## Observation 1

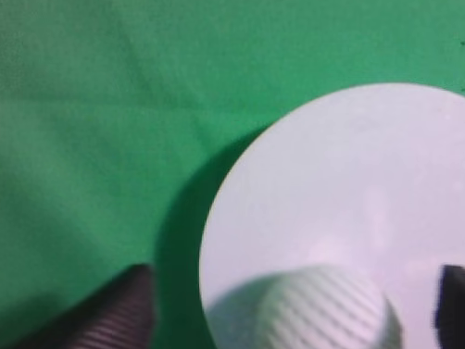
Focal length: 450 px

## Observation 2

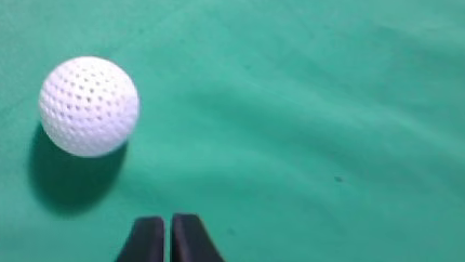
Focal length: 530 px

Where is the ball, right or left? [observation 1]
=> Right
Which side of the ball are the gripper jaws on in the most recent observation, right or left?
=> Right
